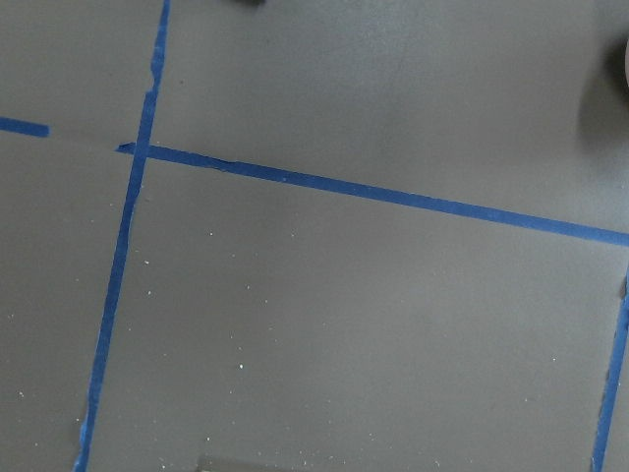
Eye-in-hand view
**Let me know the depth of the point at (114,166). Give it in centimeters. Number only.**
35.1

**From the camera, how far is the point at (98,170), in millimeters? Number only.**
350

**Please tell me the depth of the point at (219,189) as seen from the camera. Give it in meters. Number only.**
0.353

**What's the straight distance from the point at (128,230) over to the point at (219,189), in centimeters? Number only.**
7.7

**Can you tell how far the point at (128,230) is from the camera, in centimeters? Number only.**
35.1

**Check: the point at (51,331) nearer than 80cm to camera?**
yes

